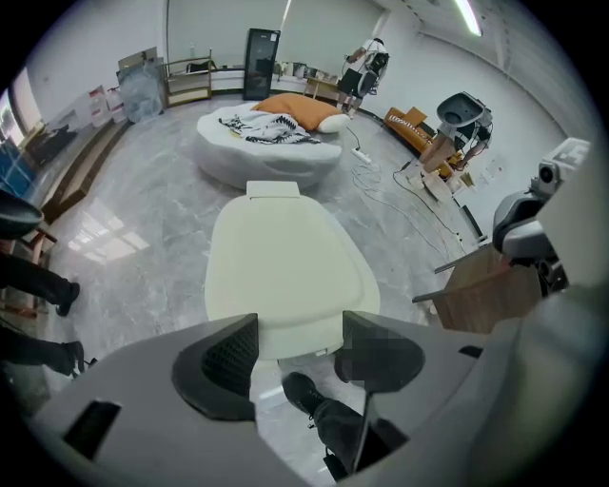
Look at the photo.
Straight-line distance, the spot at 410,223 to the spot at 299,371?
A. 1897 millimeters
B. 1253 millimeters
B
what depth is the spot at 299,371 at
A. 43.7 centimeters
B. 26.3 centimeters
A
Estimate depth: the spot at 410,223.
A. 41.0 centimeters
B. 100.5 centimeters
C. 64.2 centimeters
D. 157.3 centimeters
B
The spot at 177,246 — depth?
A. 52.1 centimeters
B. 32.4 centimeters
A
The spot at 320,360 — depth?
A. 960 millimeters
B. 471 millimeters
B
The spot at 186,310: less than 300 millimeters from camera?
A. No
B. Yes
A
